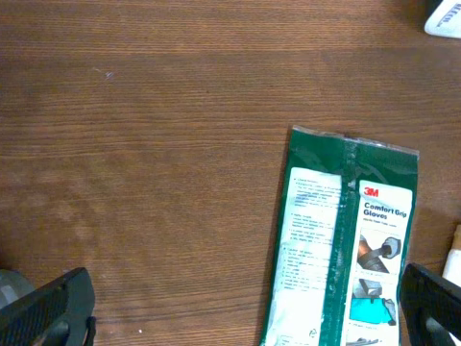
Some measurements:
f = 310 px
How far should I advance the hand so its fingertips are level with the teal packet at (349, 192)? around 20.3 cm
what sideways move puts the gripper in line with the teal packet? 10.1 cm right
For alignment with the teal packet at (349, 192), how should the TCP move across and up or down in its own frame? 10.1 cm right; 8.3 cm down
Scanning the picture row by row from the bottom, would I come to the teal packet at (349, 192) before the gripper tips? no
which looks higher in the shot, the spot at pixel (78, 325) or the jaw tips the jaw tips
